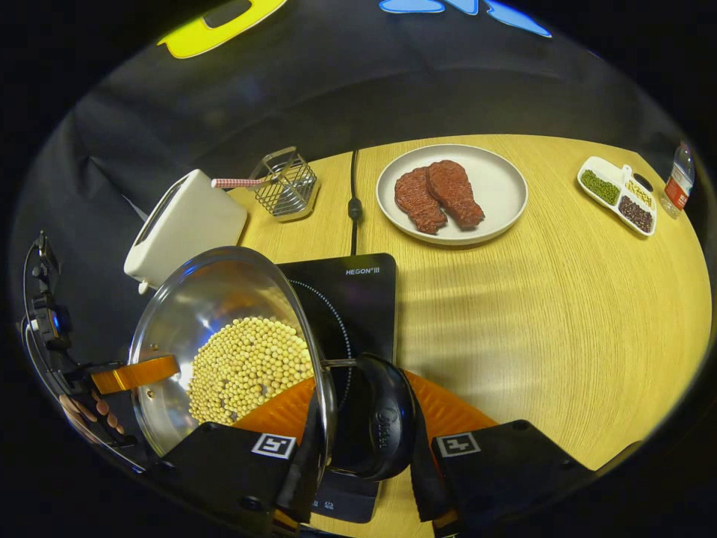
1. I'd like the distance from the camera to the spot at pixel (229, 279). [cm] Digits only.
20.2
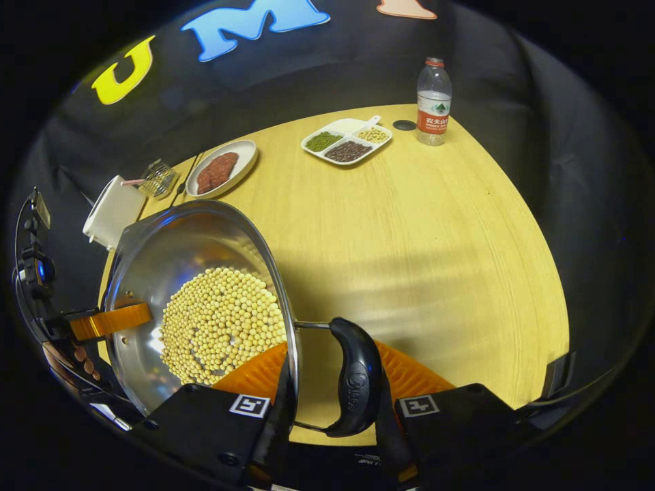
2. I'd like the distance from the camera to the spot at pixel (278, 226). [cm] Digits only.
35.3
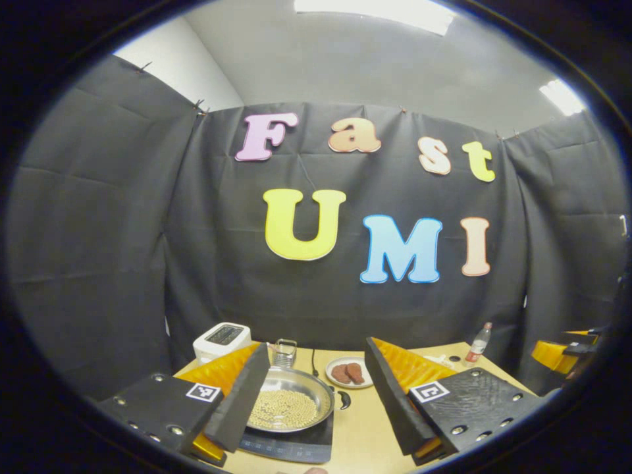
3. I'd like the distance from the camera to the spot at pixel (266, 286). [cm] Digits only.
76.3
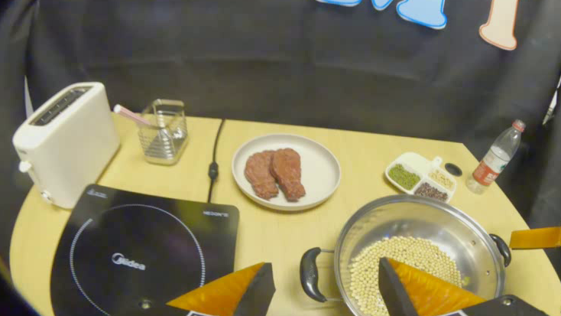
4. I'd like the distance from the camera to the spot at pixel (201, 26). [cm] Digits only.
48.0
